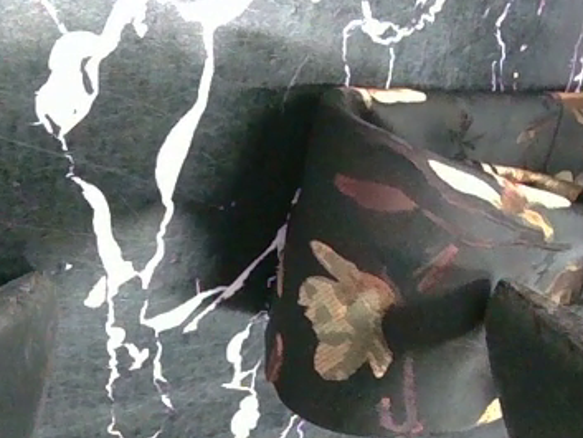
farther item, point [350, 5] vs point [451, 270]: point [350, 5]
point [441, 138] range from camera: 18.9 centimetres
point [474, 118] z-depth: 19.8 centimetres
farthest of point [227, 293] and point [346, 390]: point [227, 293]
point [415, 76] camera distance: 18.5 centimetres
